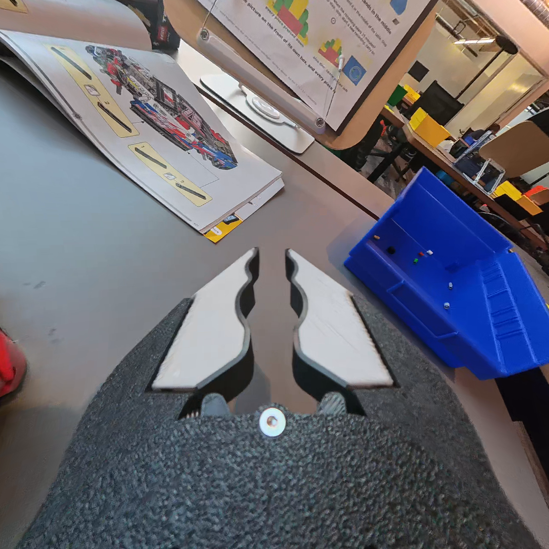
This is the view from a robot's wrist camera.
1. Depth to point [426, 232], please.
Point [426, 232] sits about 46.0 centimeters away.
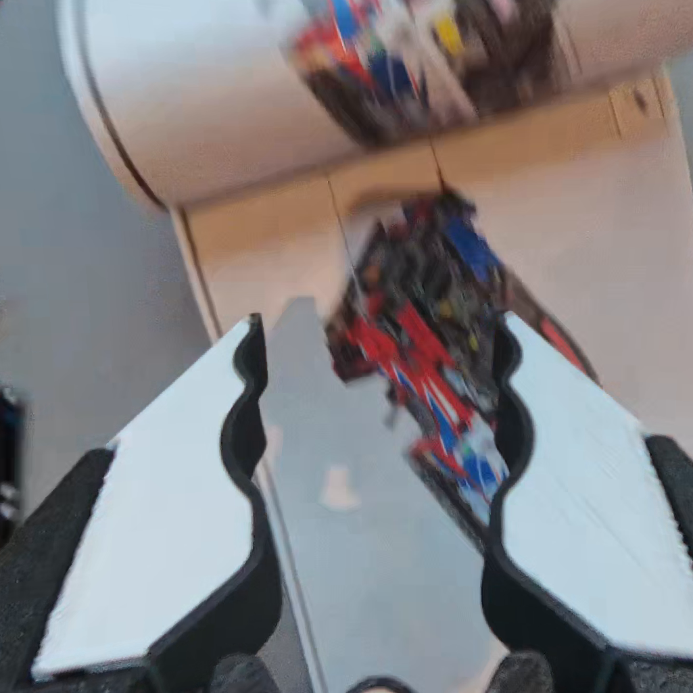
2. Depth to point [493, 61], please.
Point [493, 61] sits about 16.6 centimeters away.
